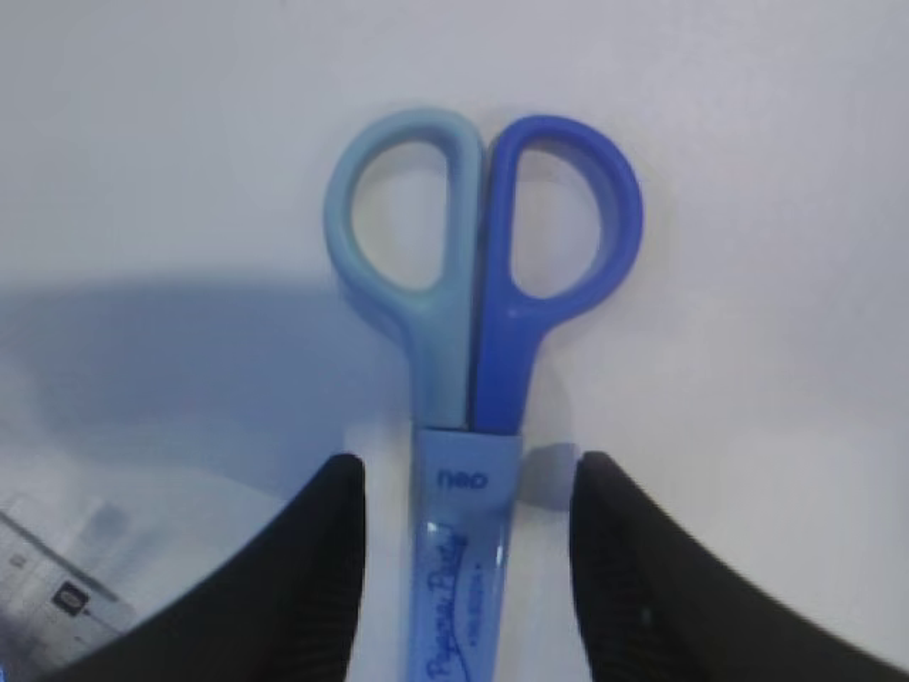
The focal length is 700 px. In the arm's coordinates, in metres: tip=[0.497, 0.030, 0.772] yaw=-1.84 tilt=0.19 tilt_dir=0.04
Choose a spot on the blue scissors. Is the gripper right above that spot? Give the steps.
Blue scissors: pixel (476, 327)
Where the gripper would land: (471, 513)
Error right in the image ≈ 0.000 m
Error up in the image ≈ 0.032 m
Image right, in the arm's axes = (cos(yaw), sin(yaw)) = (cos(-1.84), sin(-1.84)) = (-0.266, -0.964)
Image up, in the arm's axes = (-sin(yaw), cos(yaw)) = (0.964, -0.266)
Move = error right × image right + error up × image up = 0.000 × (-0.266, -0.964) + 0.032 × (0.964, -0.266) = (0.031, -0.009) m
Goal = tip + move = (0.497, 0.030) + (0.031, -0.009) = (0.528, 0.021) m
Distance to move = √(0.031² + (-0.009)²) = 0.032 m
Lined up (within 0.02 m)? 0.032 ≥ 0.02, so no
